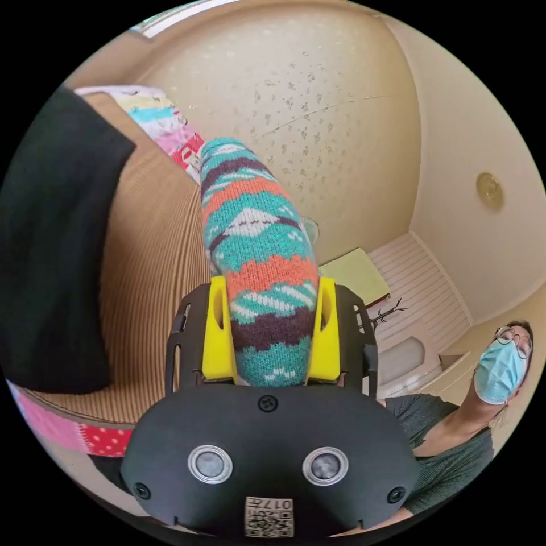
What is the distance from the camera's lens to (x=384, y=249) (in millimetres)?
3137

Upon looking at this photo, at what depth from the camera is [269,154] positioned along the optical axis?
1385mm

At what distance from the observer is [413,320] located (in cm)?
235.3

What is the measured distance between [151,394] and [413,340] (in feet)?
11.84

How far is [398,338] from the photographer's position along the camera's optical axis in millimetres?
2376

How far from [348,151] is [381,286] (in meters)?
2.33

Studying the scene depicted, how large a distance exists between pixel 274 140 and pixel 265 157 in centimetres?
20.3

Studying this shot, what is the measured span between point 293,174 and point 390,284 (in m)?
2.82

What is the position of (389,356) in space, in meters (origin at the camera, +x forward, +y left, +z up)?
(2.323, -2.126, -1.435)

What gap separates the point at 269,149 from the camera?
1.33 meters

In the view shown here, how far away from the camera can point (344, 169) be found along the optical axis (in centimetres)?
162.4

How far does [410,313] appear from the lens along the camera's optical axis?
2432 mm

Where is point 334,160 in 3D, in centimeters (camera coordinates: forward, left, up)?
(150.5, -69.7, 139.1)

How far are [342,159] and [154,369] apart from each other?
7.539ft

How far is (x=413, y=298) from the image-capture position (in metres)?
2.49

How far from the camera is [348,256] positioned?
10.116 feet

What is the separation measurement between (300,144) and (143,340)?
195.0cm

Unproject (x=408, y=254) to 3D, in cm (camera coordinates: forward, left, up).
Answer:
(283.4, -300.3, 54.4)
